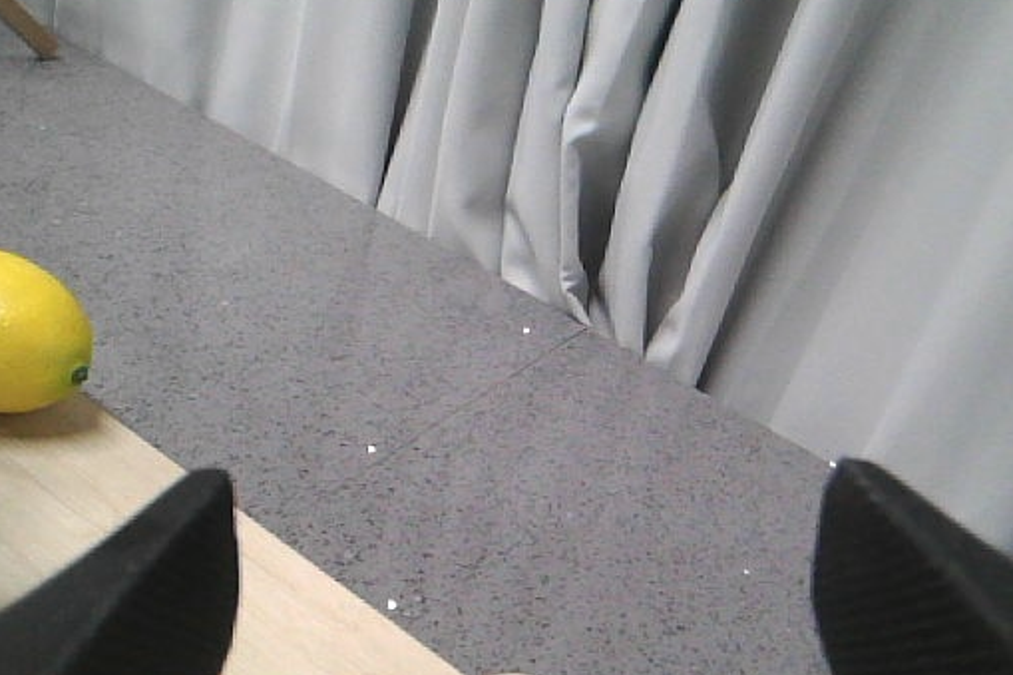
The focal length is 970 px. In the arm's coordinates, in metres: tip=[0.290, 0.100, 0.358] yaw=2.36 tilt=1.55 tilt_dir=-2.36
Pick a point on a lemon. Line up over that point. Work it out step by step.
Lemon: at (6, 343)
Where the gripper would land: below the image
Error right in the image ≈ -0.178 m
Error up in the image ≈ 0.257 m
Image right, in the arm's axes = (cos(yaw), sin(yaw)) = (cos(2.36), sin(2.36)) = (-0.710, 0.704)
Image up, in the arm's axes = (-sin(yaw), cos(yaw)) = (-0.704, -0.710)
Move = error right * image right + error up * image up = -0.178 * (-0.710, 0.704) + 0.257 * (-0.704, -0.710) = (-0.055, -0.308) m
Target = tip + move = (0.290, 0.100) + (-0.055, -0.308) = (0.235, -0.208) m
Distance to move = sqrt((-0.055)^2 + (-0.308)^2) = 0.313 m
Lined up before moving (within 0.02 m)? 0.313 >= 0.02, so no
